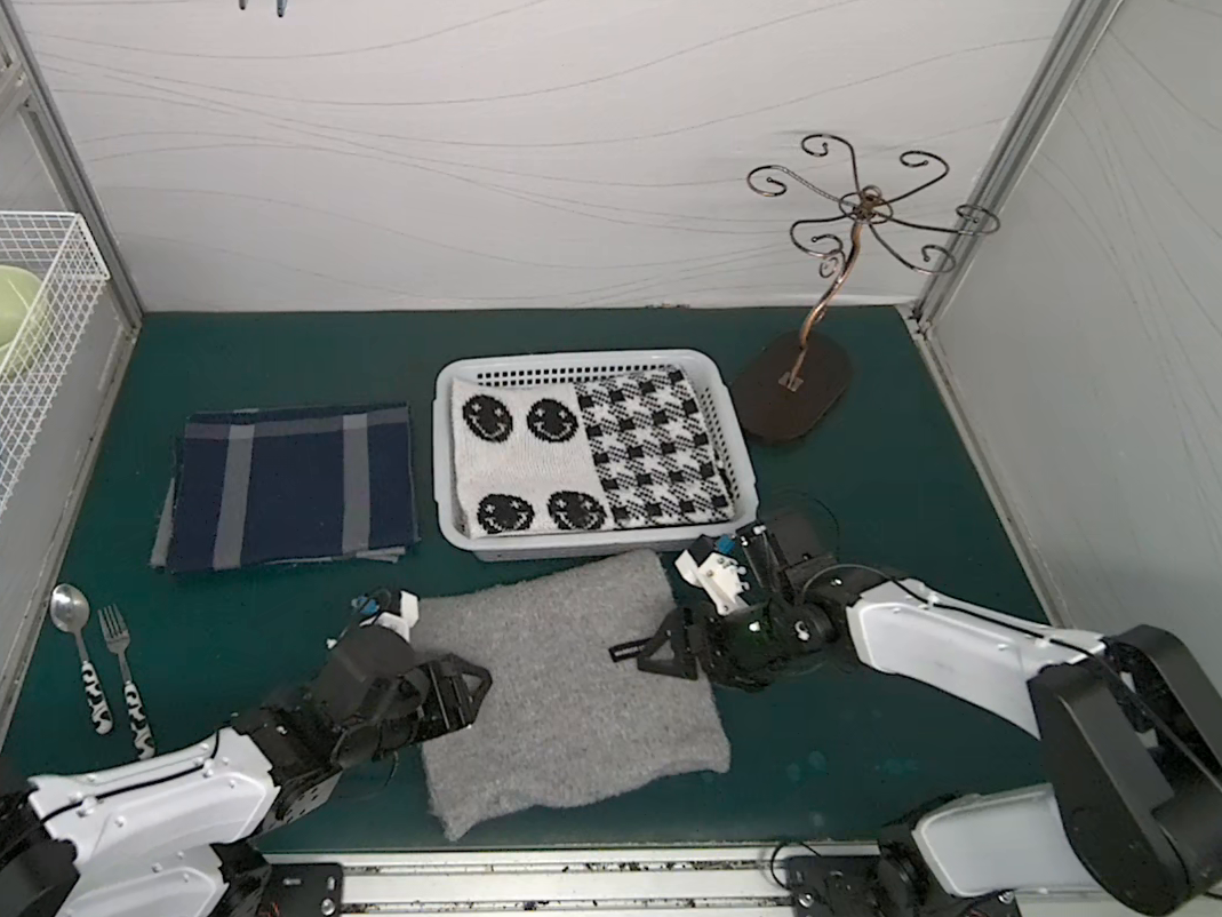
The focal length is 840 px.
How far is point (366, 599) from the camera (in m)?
0.806
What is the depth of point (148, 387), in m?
1.166
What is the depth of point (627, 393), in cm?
101.4
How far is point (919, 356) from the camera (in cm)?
120.1
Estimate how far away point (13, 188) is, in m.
0.968
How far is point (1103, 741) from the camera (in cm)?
44.8
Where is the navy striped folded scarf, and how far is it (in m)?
(247, 486), 1.013 m
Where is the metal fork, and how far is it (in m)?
(114, 631), 0.919 m
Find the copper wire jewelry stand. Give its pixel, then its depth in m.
(791, 387), 1.124 m
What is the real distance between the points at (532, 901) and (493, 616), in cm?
25.9
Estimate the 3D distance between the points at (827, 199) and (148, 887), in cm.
87.4
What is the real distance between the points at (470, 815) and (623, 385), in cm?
50.3
